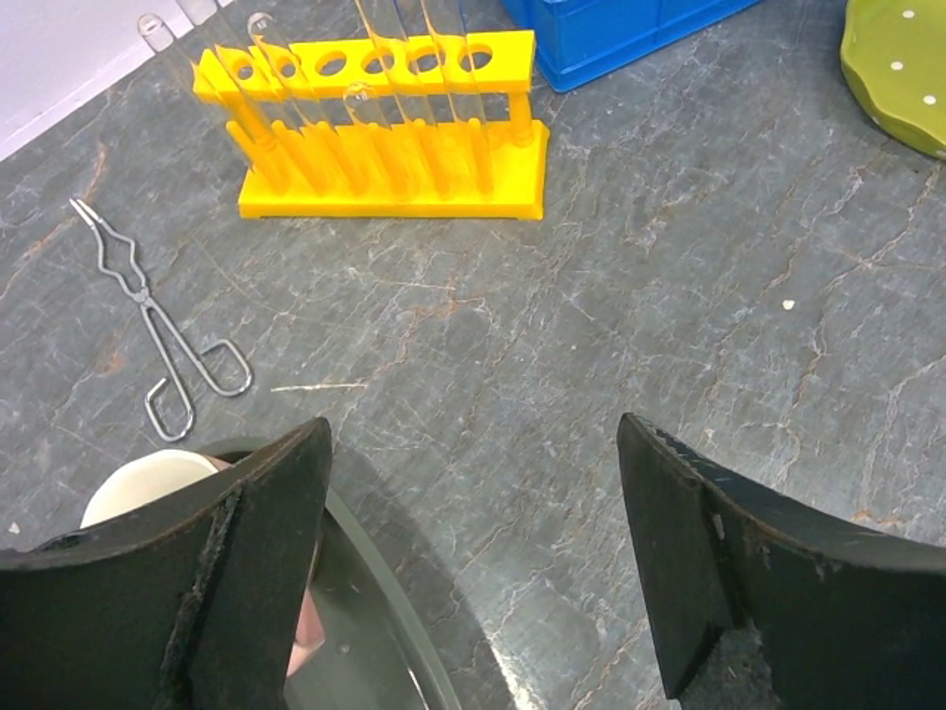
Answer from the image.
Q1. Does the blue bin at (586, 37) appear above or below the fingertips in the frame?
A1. Above

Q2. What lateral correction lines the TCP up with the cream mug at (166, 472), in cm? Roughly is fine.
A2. 14 centimetres left

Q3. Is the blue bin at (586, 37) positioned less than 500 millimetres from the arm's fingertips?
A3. Yes

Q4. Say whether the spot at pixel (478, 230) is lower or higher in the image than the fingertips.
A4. Higher

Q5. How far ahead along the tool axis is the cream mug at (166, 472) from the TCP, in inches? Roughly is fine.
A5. Approximately 2 inches

